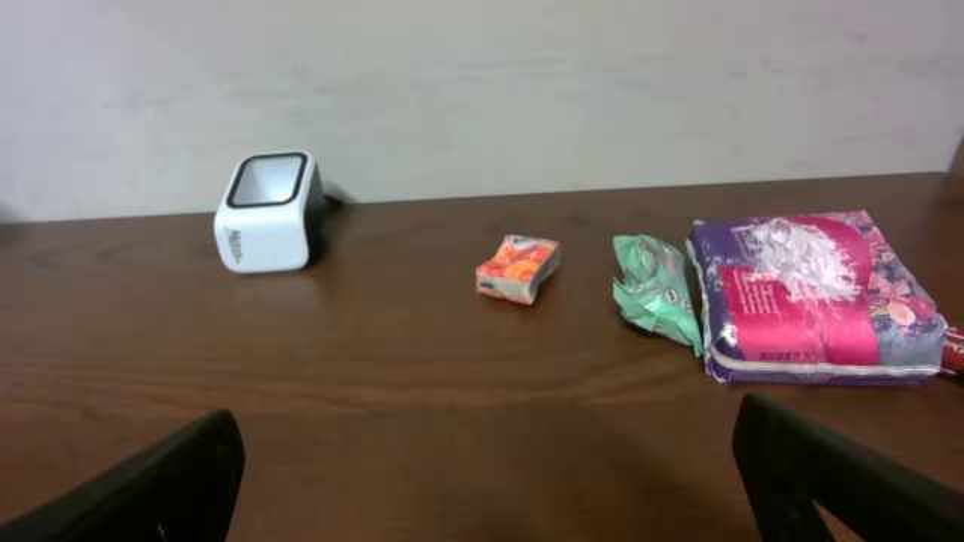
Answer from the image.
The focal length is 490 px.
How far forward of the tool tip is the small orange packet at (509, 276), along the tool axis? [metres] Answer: About 0.29 metres
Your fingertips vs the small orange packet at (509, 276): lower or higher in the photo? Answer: Lower
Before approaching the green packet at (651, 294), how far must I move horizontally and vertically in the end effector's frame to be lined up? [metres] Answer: 0.12 metres to the right / 0.09 metres down
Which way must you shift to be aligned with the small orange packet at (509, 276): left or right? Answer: Right
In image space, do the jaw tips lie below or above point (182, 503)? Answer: Above
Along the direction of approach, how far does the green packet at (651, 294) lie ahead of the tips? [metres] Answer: About 0.24 metres
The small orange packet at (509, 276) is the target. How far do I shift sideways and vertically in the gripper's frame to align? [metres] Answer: 0.02 metres to the right / 0.10 metres down
